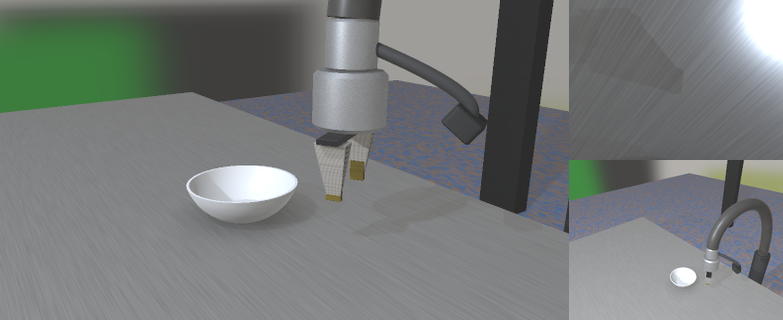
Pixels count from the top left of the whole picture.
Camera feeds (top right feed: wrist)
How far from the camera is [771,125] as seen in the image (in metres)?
0.182

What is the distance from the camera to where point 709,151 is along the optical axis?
0.192 m

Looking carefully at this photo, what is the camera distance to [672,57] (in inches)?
5.54

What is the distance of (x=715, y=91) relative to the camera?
6.23 inches

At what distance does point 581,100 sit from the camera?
0.493ft

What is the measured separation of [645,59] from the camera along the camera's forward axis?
13.9cm

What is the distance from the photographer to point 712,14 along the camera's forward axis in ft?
0.424
